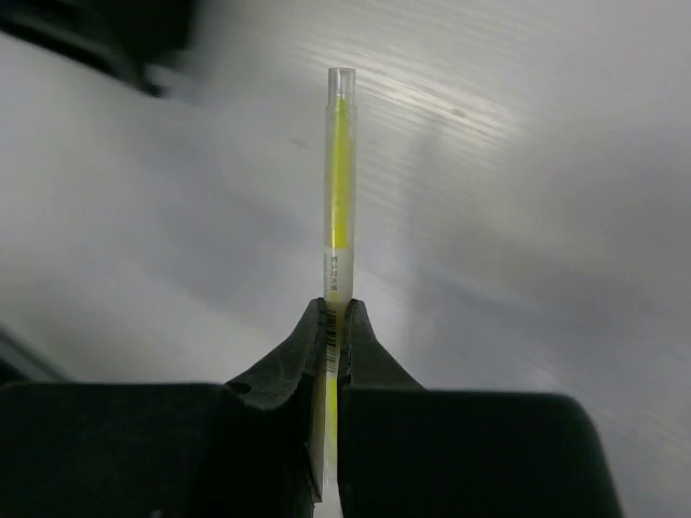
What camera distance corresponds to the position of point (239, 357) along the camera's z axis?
0.254 meters

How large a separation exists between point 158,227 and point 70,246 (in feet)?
0.278

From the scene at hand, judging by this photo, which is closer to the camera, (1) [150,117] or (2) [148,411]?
(2) [148,411]

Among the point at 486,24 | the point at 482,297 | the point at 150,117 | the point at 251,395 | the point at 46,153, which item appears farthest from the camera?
the point at 46,153

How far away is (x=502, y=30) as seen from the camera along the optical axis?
0.166 metres

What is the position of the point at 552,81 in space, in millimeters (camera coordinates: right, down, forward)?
(77, -68, 164)

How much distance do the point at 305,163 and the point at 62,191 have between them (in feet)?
0.606

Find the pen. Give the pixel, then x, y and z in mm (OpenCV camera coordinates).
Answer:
(339, 162), at (-5, -31, 141)

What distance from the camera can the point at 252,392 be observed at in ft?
0.233

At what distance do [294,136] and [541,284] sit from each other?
0.134 meters

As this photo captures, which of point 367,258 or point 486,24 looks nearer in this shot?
point 486,24

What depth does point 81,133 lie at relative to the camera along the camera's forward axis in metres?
0.261

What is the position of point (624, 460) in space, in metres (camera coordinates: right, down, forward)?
(0.119, 0.090, 0.185)

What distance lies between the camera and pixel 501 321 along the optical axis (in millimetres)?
192

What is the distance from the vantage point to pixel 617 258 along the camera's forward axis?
169 mm

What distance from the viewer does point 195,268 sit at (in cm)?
25.1

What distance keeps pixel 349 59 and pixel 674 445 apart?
217 millimetres

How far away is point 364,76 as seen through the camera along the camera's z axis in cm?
19.0
